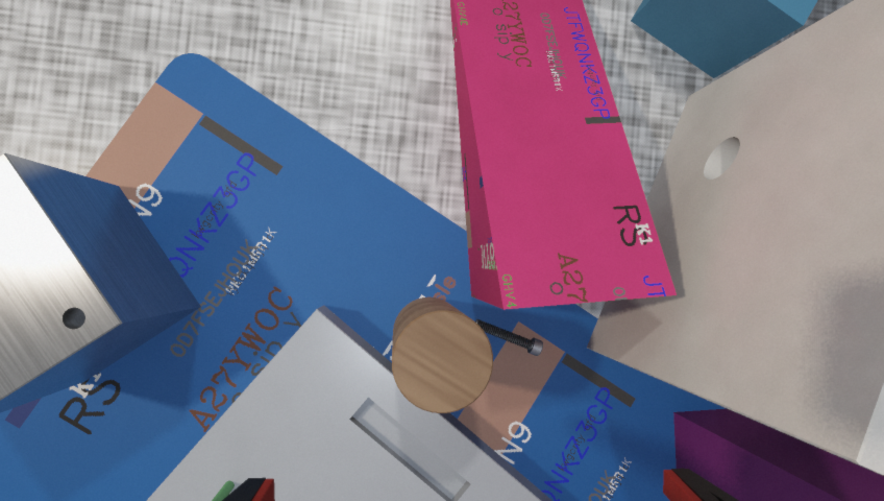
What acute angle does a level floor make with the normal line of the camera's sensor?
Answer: 84°
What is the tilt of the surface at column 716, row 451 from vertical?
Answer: 0°
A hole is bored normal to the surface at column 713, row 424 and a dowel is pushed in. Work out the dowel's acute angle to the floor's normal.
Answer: 90°
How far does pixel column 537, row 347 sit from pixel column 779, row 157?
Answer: 14.4 centimeters
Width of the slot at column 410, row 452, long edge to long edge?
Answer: 1.4 centimeters
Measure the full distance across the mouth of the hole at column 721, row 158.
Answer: 2.2 centimeters
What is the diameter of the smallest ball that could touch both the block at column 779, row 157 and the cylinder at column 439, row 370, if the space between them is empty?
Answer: 7.4 centimeters
